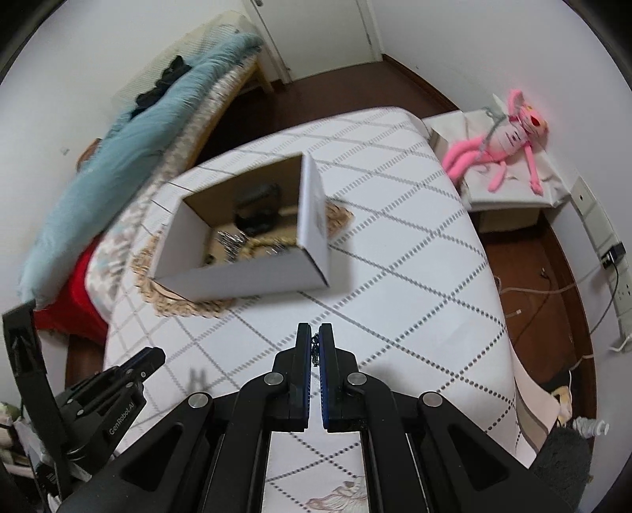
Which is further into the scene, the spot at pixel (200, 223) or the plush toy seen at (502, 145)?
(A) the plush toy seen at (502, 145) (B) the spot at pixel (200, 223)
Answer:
(A) the plush toy seen at (502, 145)
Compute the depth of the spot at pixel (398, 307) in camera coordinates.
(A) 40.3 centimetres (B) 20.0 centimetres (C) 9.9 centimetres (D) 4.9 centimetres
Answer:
(B) 20.0 centimetres
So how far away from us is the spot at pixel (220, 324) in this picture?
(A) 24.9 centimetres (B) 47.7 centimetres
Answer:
(A) 24.9 centimetres
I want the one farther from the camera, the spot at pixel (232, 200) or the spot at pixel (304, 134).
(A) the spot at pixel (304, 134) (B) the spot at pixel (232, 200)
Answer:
(A) the spot at pixel (304, 134)
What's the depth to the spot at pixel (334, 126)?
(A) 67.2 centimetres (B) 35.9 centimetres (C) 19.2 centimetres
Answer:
(B) 35.9 centimetres
